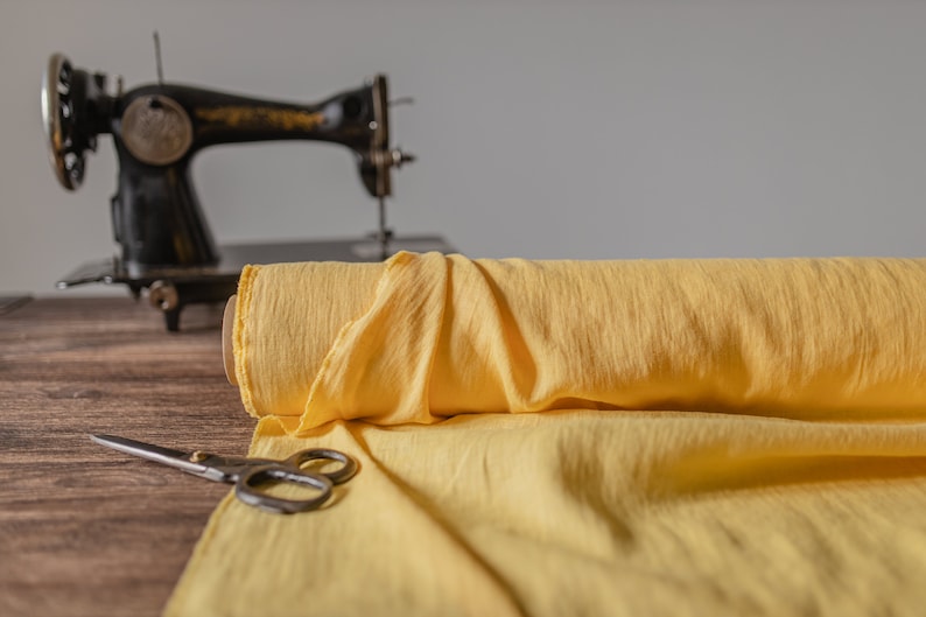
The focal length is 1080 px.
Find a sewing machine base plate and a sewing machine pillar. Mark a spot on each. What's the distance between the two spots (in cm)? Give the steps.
Sewing machine base plate: at (231, 264), depth ≈ 110.1 cm
Sewing machine pillar: at (160, 218), depth ≈ 107.1 cm
Gap across the image ≈ 7.8 cm
Depth gap = 110.1 − 107.1 = 3.0 cm
Straight-line distance = √(gap across the image² + depth gap²) = √(7.8² + 3.0²) = 8.4 cm
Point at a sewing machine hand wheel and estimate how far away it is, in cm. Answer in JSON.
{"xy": [67, 119], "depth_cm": 100.7}
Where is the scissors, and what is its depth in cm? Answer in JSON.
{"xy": [248, 470], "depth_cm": 68.9}
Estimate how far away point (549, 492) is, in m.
0.654
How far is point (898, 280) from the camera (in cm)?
75.9
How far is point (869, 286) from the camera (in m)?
0.756
